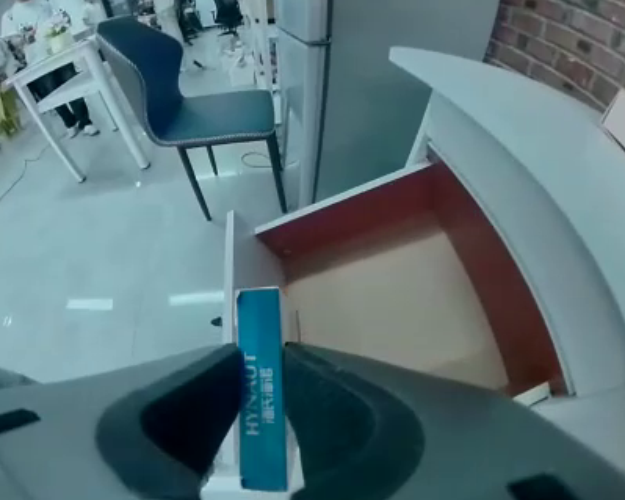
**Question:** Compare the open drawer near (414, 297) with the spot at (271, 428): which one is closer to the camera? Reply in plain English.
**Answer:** The spot at (271, 428) is nearer.

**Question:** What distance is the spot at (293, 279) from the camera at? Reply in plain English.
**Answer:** Looks like 40.4 cm.

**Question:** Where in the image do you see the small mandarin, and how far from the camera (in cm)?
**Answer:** No small mandarin in view, so I can't say.

